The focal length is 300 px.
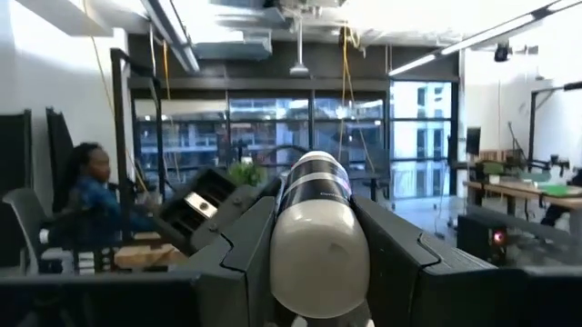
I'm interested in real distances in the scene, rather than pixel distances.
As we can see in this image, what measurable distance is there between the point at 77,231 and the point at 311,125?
11.861 ft

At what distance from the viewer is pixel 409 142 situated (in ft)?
15.924

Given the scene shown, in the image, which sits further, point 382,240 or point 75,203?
point 75,203

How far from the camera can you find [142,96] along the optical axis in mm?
4192

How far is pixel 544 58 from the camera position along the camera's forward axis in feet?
13.221

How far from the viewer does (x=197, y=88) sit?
4571 mm

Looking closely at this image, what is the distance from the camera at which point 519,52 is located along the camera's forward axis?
14.124 ft

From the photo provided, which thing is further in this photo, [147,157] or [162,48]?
[162,48]

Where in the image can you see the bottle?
[317, 226]

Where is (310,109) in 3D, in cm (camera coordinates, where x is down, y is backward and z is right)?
(-82.9, -471.3, 33.7)

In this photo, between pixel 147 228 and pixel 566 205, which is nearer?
pixel 147 228

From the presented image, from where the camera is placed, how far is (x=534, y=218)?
9.615 feet

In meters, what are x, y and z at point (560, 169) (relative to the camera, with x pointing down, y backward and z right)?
(0.088, -3.273, 3.030)

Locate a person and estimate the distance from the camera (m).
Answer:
(86, 196), 1.676 m

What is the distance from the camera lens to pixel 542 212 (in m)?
2.857

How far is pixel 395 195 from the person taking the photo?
4.857 m

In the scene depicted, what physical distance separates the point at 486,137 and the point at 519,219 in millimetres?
1829

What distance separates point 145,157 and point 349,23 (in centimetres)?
335.0

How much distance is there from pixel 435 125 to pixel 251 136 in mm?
3009
